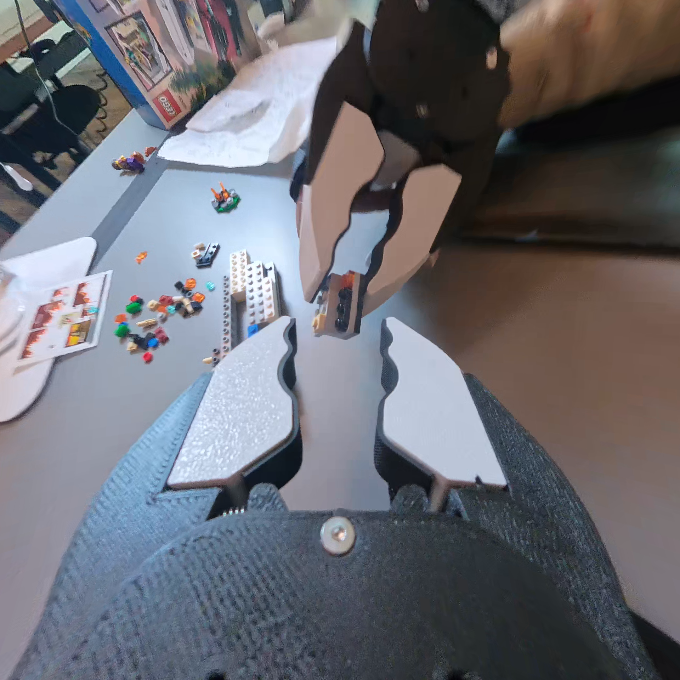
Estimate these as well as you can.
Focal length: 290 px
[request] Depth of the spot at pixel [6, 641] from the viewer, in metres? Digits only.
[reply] 0.170
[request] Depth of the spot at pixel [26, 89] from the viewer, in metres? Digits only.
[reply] 1.298
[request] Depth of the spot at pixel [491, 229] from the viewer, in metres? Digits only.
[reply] 0.222
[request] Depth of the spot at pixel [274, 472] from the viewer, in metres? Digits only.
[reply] 0.070
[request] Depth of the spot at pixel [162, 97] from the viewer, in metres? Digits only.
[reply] 0.422
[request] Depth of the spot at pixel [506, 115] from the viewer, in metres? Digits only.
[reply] 0.221
